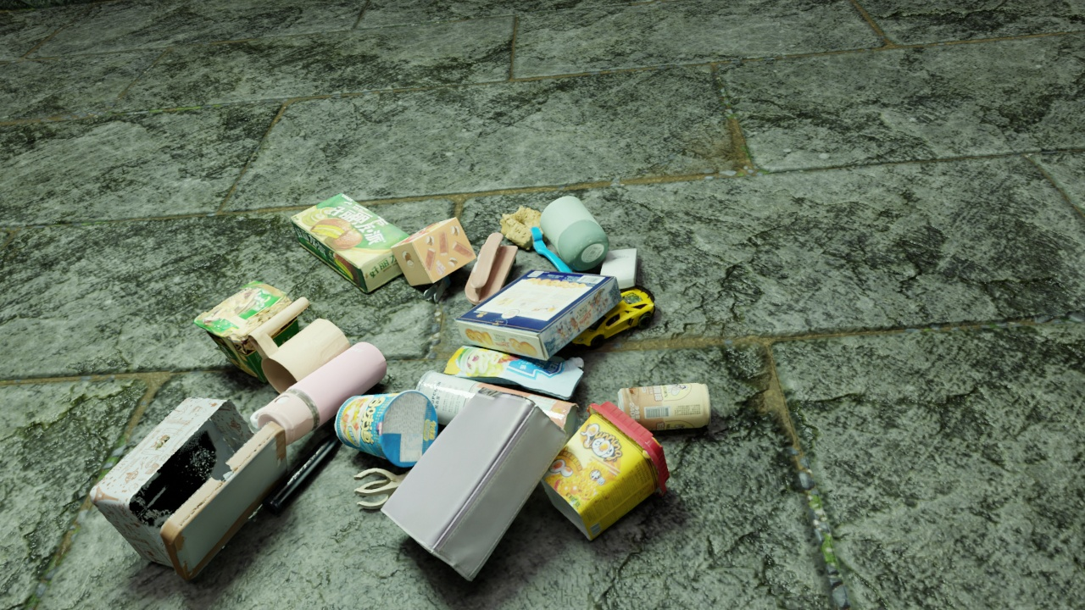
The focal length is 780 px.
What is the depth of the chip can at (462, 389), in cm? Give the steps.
Opposite edges: (416, 389), (576, 425)
Real size across the line of sight ≈ 21.9 cm
Size in the image = √((576 - 416)² + (425 - 389)²) = 164 px
Distance from the camera = focal length × real size / size in the image = 780 × 21.9 / 164 = 104.2 cm
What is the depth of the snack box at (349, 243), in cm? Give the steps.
Opposite edges: (309, 207), (400, 274)
Real size across the line of sight ≈ 20.3 cm
Size in the image = √((400 - 309)² + (274 - 207)²) = 113 px
Distance from the camera = focal length × real size / size in the image = 780 × 20.3 / 113 = 140.1 cm
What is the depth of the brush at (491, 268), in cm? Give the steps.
Opposite edges: (502, 234), (472, 303)
Real size across the line of sight ≈ 12.4 cm
Size in the image = √((502 - 472)² + (303 - 234)²) = 75 px
Distance from the camera = focal length × real size / size in the image = 780 × 12.4 / 75 = 129.0 cm
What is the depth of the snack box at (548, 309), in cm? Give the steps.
Opposite edges: (455, 321), (620, 292)
Real size across the line of sight ≈ 25.0 cm
Size in the image = √((620 - 455)² + (321 - 292)²) = 168 px
Distance from the camera = focal length × real size / size in the image = 780 × 25.0 / 168 = 116.1 cm
